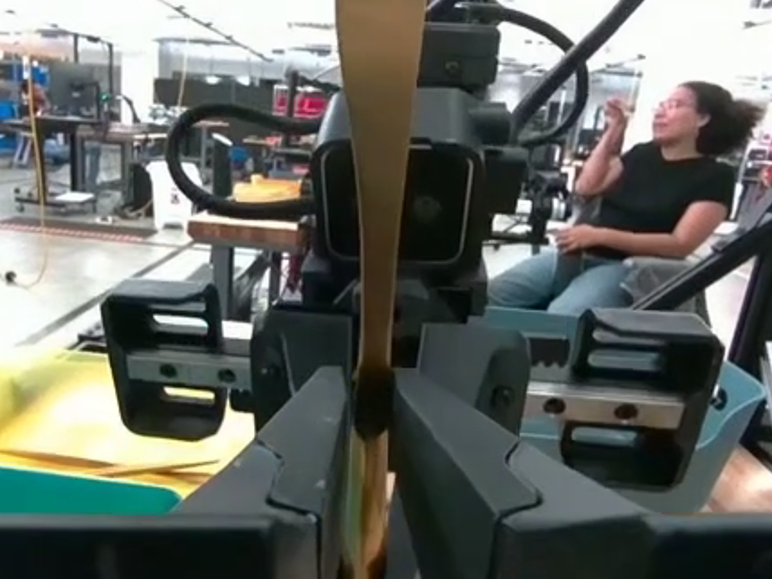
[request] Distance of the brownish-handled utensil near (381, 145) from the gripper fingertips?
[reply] Approximately 46 millimeters.
